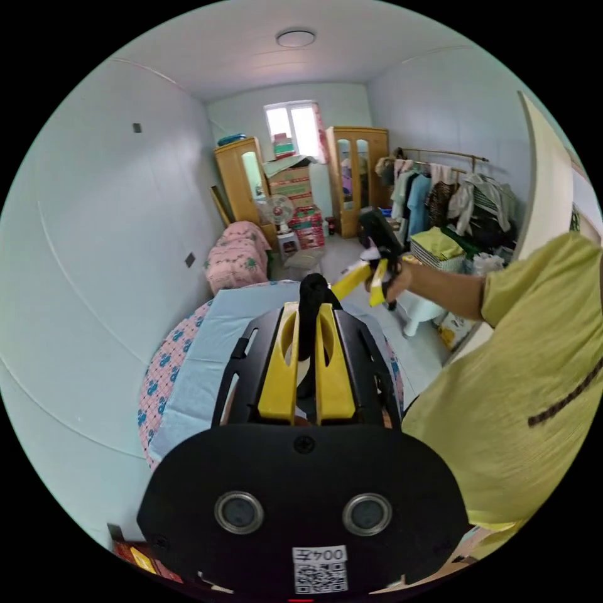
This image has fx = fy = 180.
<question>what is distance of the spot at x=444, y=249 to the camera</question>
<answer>It's roughly 140.4 cm from the lens.</answer>
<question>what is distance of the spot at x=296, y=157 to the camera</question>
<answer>It's roughly 260.0 cm from the lens.</answer>
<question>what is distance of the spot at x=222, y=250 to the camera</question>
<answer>It's roughly 209.2 cm from the lens.</answer>
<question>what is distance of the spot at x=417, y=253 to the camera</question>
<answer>It's roughly 160.5 cm from the lens.</answer>
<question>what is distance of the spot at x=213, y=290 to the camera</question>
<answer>It's roughly 201.0 cm from the lens.</answer>
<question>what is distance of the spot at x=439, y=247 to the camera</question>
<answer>It's roughly 143.6 cm from the lens.</answer>
